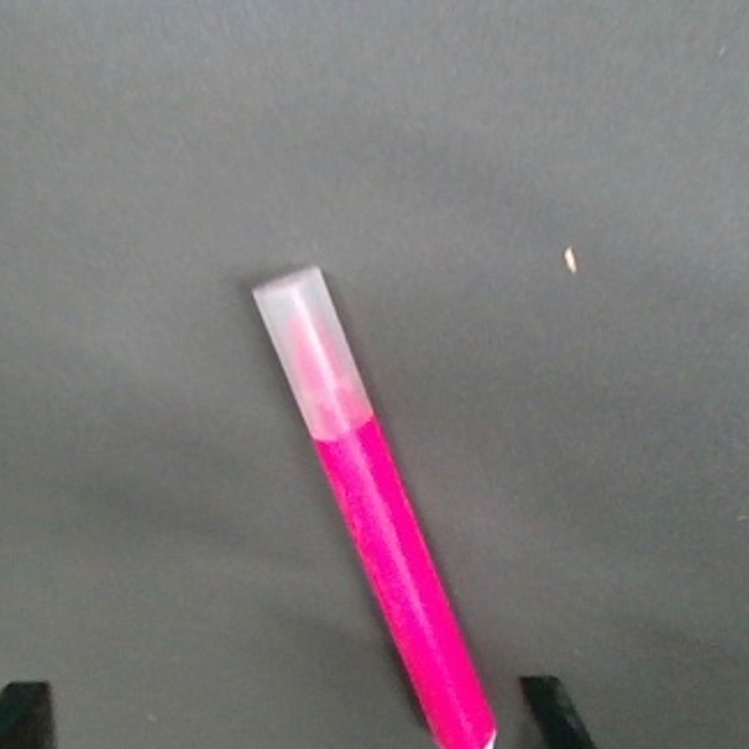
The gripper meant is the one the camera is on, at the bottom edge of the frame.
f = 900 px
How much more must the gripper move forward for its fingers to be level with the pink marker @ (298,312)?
1.5in.

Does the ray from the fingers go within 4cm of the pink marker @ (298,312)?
No.

